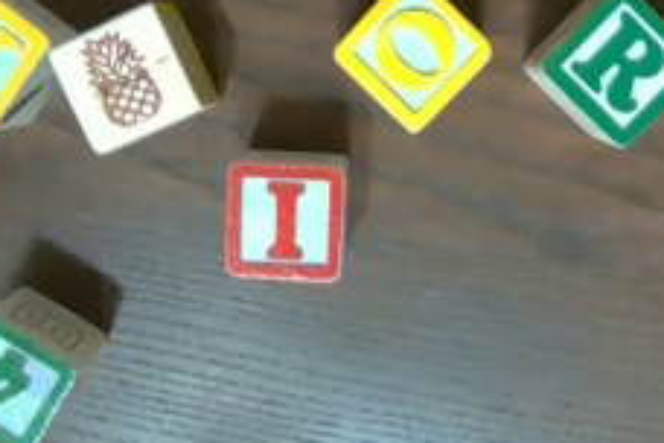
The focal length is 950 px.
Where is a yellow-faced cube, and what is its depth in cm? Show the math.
Location: (412, 53)
Edges: (369, 10), (456, 93)
Span in pixels = √((456 - 369)² + (93 - 10)²) = 120 px
Real span ≈ 3.0 cm
Depth = focal length · real span / span in pixels = 950 · 3.0 / 120 = 23.8 cm
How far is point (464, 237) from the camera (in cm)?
27.2
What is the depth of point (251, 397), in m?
0.281
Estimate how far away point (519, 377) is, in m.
0.277
